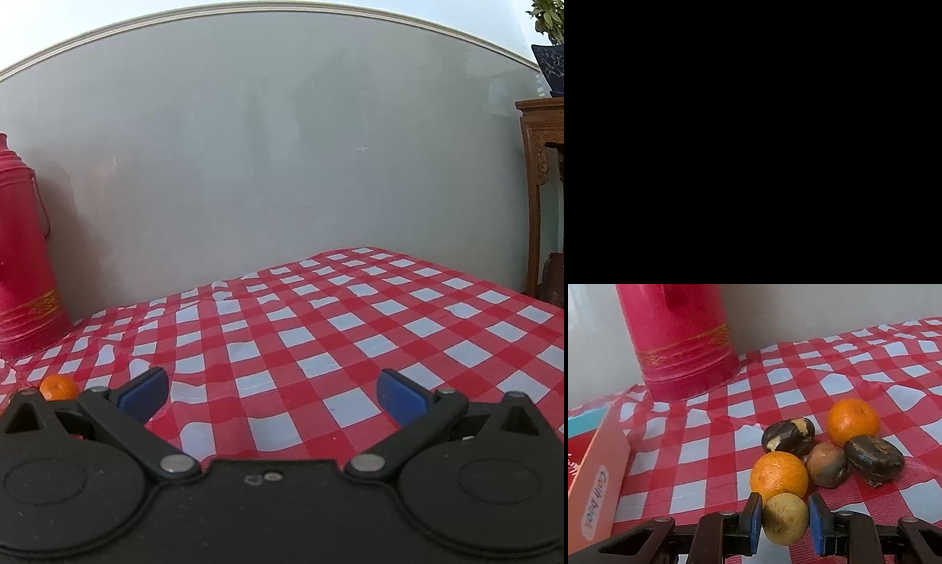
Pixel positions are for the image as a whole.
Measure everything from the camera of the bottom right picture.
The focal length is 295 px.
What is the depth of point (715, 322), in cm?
36.5
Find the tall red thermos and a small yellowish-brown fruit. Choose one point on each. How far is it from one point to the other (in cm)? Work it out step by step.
Tall red thermos: at (671, 288), depth ~ 29.3 cm
Small yellowish-brown fruit: at (784, 519), depth ~ 13.2 cm
Difference across the image ~ 24.3 cm
Depth difference = 29.3 - 13.2 = 16.1 cm
Straight-line distance = sqrt(difference across the image**2 + depth difference**2) = sqrt(24.3**2 + 16.1**2) = 29.1 cm
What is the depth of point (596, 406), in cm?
42.5
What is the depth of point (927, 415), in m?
0.25
